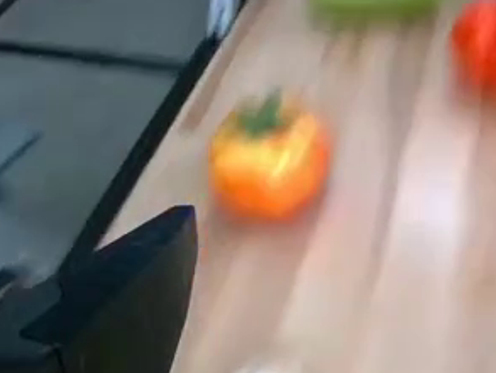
Measure the width of the orange tomato at pixel (270, 143) from the image. Use centimetres. Answer in JSON.
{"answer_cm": 7.3}
How far into the scene is the orange tomato at pixel (270, 143), counting from the camera, in centimetres? Answer in JSON.
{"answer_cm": 33.3}
